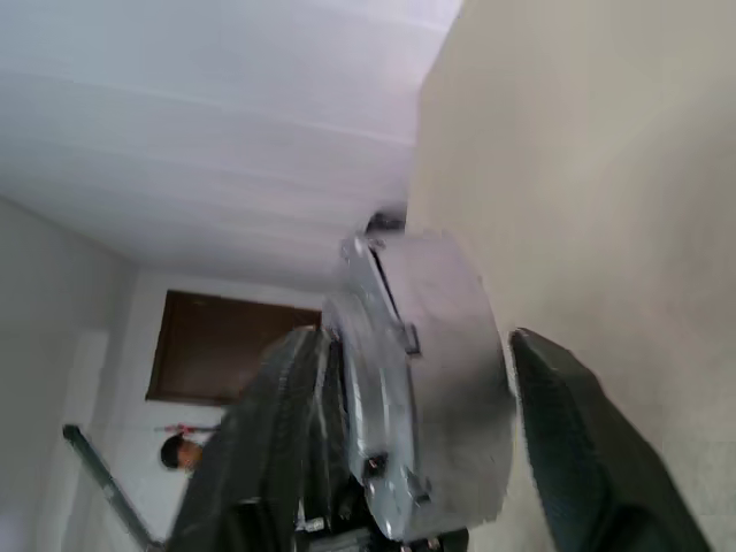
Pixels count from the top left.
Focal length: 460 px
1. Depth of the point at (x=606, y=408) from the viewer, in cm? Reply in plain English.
The point at (x=606, y=408) lies at roughly 7.4 centimeters from the camera.
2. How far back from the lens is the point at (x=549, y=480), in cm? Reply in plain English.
The camera sees the point at (x=549, y=480) at a depth of 8.0 centimeters.
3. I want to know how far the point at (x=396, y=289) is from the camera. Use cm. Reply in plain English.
The point at (x=396, y=289) is at a depth of 9.7 centimeters.
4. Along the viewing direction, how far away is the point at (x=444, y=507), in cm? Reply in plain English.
The camera sees the point at (x=444, y=507) at a depth of 9.9 centimeters.
